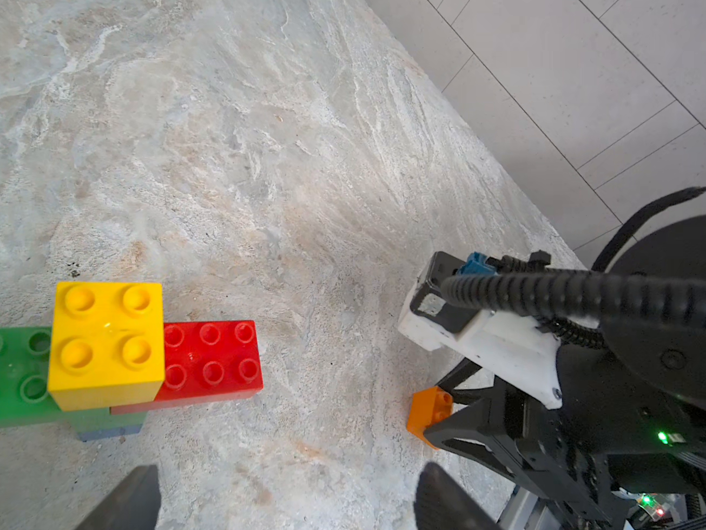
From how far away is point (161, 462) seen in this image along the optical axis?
0.194 meters

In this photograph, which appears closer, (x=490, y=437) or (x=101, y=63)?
(x=490, y=437)

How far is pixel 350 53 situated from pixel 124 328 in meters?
0.524

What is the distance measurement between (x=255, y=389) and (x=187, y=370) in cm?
3.0

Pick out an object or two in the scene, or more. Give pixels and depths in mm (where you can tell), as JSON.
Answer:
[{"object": "yellow brick", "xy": [107, 342], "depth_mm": 96}, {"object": "table", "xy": [232, 99], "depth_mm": 361}, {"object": "small green brick", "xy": [97, 417]}]

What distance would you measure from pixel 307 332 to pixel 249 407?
73 millimetres

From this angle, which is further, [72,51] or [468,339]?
[72,51]

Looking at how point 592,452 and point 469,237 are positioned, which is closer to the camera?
point 592,452

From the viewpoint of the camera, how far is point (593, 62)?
1.834 ft

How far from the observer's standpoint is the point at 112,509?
67 mm

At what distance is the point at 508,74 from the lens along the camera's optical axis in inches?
24.20

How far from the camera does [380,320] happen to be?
33.4cm

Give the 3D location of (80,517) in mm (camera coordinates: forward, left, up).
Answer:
(163, 140, -123)

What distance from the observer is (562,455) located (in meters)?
0.214

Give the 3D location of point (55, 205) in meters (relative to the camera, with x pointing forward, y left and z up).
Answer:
(0.222, 0.208, 0.039)

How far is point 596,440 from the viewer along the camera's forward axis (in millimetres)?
220

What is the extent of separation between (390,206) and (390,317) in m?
0.129

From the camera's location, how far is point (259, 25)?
17.50 inches
